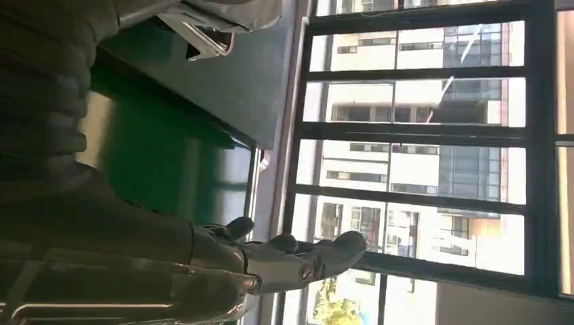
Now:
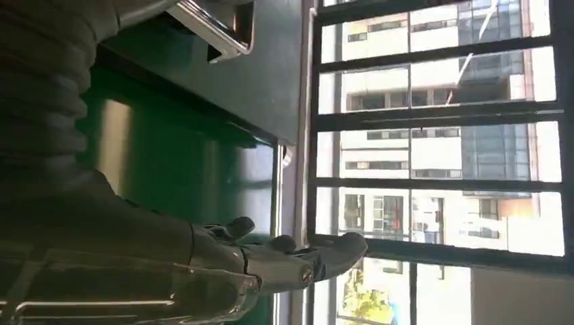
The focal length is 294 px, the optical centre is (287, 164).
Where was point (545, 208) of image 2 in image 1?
[510, 230]
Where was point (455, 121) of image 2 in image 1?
[434, 139]
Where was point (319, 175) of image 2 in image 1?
[298, 182]
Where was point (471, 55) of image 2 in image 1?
[452, 77]
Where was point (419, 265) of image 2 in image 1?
[390, 277]
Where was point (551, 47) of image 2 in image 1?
[524, 78]
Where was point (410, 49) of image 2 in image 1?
[396, 67]
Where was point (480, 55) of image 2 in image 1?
[462, 79]
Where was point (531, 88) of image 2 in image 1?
[506, 114]
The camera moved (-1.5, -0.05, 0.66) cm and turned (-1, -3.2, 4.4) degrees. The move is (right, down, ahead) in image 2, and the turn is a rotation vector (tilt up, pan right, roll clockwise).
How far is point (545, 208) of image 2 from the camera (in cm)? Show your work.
Match in image 1: (510, 230)
Lens distortion: small
With the camera's turn undone = (510, 230) rotated by (1, 3.2, -4.4) degrees = (541, 209)
Shift in x = 541 - 545 = -4 px, too small to triangulate
Estimated depth ≈ 197.6 cm
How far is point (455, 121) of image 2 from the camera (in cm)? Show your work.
Match in image 1: (434, 139)
Lens distortion: small
With the camera's turn undone = (434, 139) rotated by (1, 3.2, -4.4) degrees = (453, 121)
Shift in x = 453 - 455 = -2 px, too small to triangulate
Estimated depth ≈ 222.1 cm
